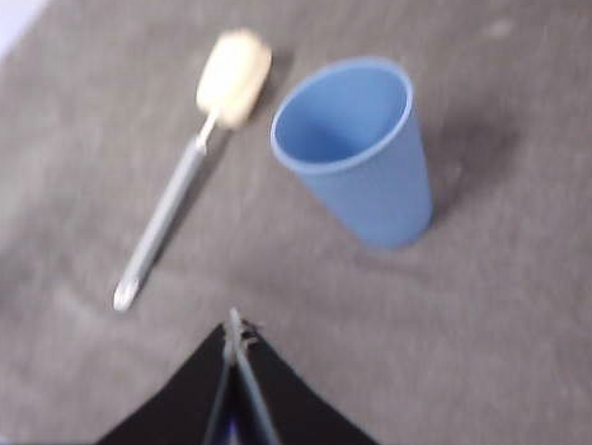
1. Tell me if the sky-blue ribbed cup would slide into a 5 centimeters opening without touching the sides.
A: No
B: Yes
A
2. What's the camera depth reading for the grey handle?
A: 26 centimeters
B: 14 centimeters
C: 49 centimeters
C
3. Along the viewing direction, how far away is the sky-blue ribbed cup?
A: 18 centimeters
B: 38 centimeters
B
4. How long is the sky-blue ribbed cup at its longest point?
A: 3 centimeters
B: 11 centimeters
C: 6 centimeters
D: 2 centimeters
B
